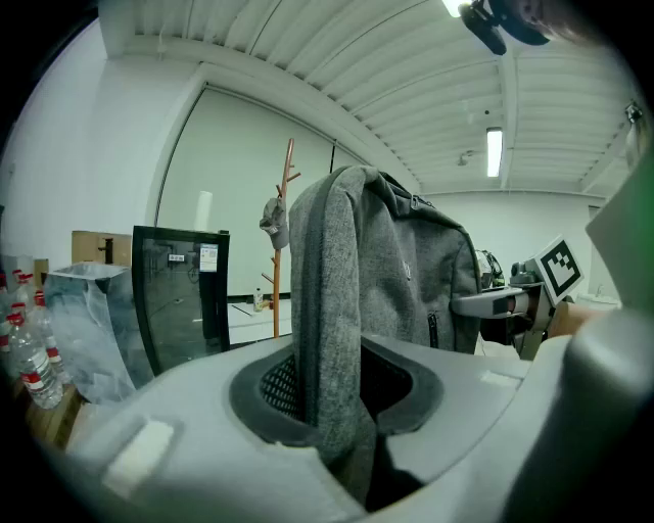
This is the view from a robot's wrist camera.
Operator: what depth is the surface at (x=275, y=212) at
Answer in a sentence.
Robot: The depth is 2.6ft.
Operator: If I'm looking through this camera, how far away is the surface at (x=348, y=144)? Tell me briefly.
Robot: 6.4ft from the camera.
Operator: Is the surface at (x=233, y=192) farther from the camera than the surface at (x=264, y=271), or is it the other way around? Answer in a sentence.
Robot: The surface at (x=264, y=271) is further away.
